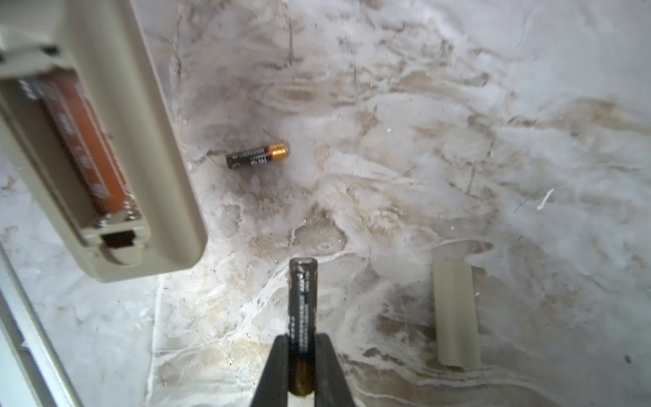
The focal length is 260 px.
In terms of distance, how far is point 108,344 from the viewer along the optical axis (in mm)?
162

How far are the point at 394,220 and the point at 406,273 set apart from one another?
3.3 centimetres

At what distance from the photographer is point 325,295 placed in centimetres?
17.3

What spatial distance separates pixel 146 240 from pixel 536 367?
219 millimetres

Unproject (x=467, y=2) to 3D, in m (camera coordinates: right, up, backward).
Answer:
(0.113, 0.151, -0.220)

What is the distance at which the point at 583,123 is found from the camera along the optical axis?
0.664 feet

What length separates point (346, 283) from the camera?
0.175 meters

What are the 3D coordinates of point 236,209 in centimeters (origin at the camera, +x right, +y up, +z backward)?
(-6.4, -0.4, -18.1)

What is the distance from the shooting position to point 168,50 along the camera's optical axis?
20.5 cm

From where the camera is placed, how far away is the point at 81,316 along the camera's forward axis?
164 millimetres

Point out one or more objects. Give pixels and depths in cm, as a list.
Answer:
- batteries (303,303): 9.0 cm
- remote control (127,101): 7.0 cm

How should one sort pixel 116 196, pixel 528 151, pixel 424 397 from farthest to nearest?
pixel 528 151
pixel 424 397
pixel 116 196

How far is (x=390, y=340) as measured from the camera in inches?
6.67

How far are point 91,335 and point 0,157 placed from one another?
15.5 cm

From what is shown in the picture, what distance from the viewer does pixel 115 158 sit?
2.92 inches

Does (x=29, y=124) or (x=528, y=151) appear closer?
(x=29, y=124)

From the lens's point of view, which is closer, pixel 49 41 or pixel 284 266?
pixel 49 41

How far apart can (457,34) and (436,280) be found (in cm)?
17.7
